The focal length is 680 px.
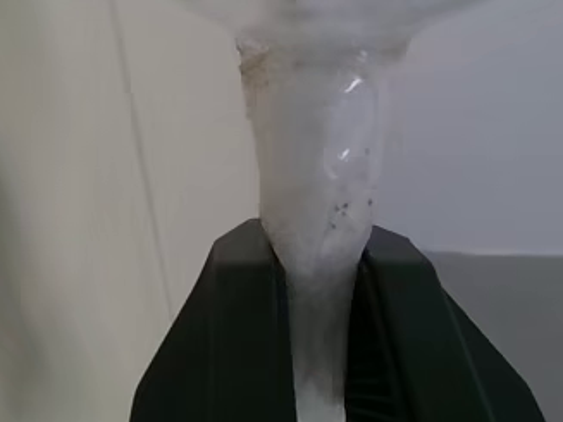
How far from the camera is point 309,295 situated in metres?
0.079

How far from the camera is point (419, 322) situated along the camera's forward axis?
0.233ft

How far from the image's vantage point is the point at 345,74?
70 millimetres

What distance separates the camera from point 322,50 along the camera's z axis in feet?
0.230

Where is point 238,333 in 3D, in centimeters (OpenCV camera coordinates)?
(-0.4, 1.2, 6.7)

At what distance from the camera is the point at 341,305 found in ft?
0.264

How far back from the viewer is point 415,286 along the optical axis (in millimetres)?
75

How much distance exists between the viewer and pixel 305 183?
0.073 metres

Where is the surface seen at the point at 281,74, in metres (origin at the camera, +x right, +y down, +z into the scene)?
(0.000, -0.014, 0.069)

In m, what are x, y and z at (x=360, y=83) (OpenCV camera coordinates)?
(0.008, -0.013, 0.071)

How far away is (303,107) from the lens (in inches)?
2.77

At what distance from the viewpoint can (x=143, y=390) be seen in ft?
0.210
